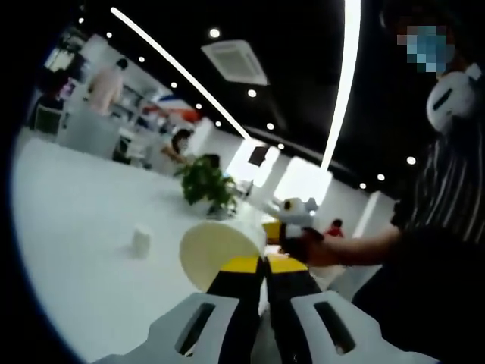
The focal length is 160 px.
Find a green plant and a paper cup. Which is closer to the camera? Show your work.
Green plant: pixel (204, 182), depth: about 78.2 cm
Paper cup: pixel (211, 243), depth: about 11.3 cm
Depths: 11.3 < 78.2
Closer to the camera: paper cup
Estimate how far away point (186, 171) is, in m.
0.82
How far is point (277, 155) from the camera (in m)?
5.96
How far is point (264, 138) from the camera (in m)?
5.82
